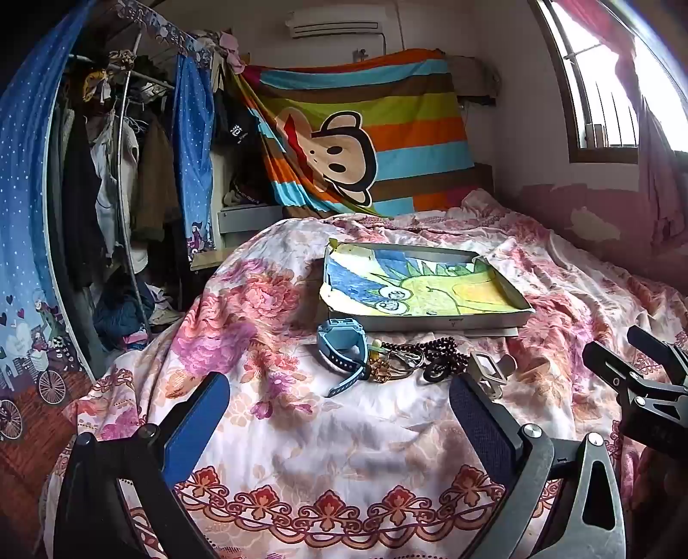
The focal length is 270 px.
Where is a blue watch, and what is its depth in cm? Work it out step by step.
Position in the image: (338, 334)
Edges: (325, 358), (367, 351)
Span in pixels = √((367 - 325)² + (358 - 351)²) = 43 px
Actual span ≈ 4.9 cm
Depth = focal length × actual span / span in pixels = 270 × 4.9 / 43 = 30.8 cm
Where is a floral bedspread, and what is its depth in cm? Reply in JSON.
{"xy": [373, 470], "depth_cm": 16.4}
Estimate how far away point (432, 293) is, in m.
0.46
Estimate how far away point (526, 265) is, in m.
0.69
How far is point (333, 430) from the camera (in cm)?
20.4
